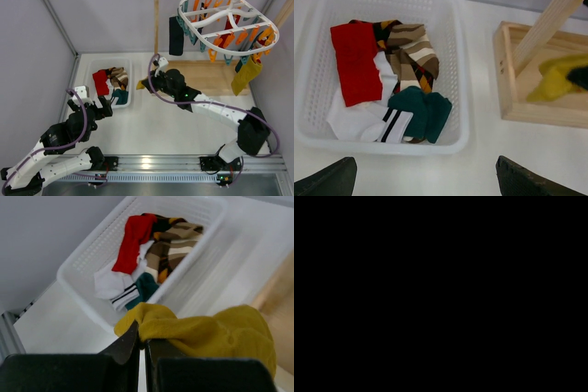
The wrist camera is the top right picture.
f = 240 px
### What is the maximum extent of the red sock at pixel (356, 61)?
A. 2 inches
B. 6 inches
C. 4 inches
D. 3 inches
B

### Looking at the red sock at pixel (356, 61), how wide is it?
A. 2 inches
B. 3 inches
B

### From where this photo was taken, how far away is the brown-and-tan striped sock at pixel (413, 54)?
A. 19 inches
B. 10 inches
A

